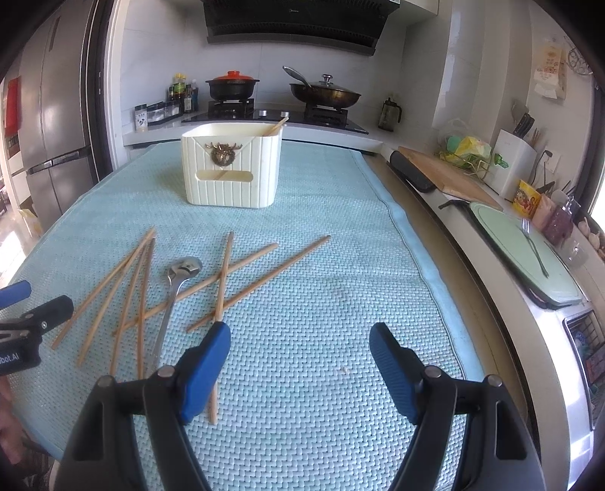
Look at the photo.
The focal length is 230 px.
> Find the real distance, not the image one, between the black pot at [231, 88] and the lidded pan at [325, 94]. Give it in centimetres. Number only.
40.7
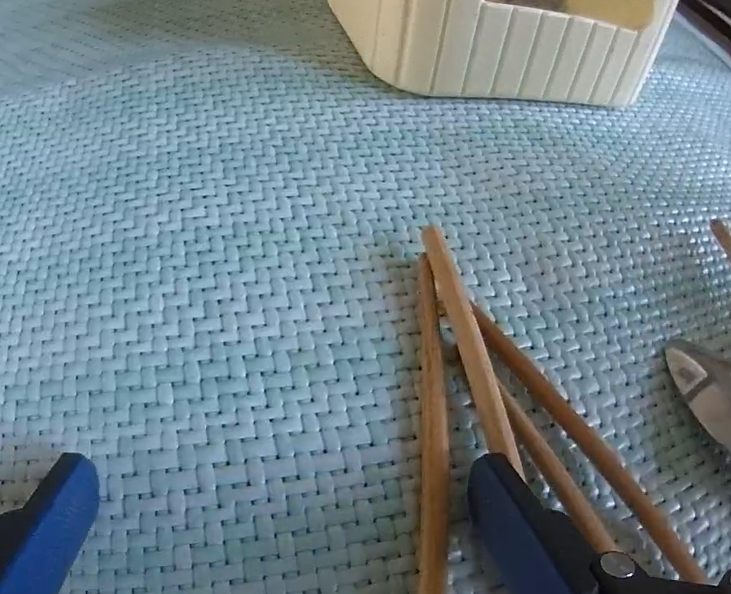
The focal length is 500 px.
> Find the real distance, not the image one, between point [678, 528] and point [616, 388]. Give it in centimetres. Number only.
4.8
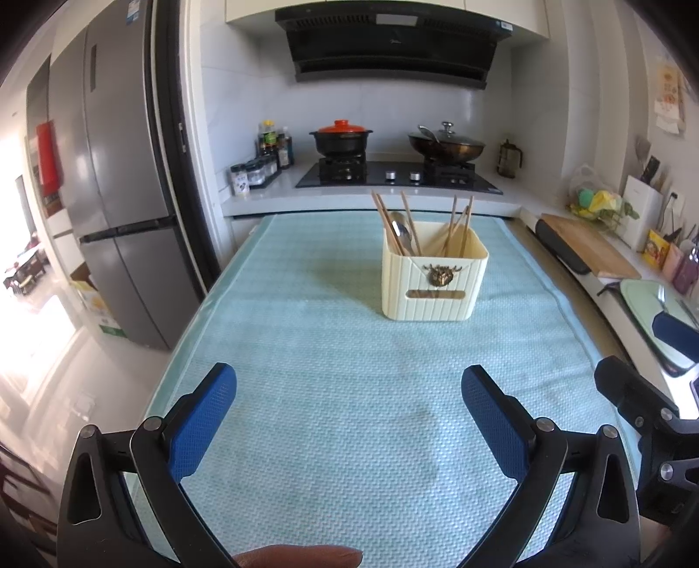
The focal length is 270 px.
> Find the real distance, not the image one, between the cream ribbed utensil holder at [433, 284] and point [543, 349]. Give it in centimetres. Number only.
24.0
